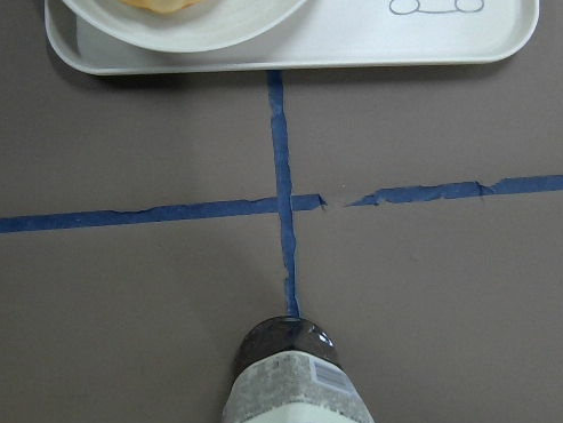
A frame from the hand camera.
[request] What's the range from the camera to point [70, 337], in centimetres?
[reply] Point [70, 337] sits 33.7cm from the camera.
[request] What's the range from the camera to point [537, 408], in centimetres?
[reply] Point [537, 408] sits 34.5cm from the camera.
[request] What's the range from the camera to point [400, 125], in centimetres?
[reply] Point [400, 125] sits 34.7cm from the camera.
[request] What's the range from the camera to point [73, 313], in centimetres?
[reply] Point [73, 313] sits 33.8cm from the camera.
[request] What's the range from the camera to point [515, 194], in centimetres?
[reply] Point [515, 194] sits 34.9cm from the camera.
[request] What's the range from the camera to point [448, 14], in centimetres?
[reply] Point [448, 14] sits 34.9cm from the camera.
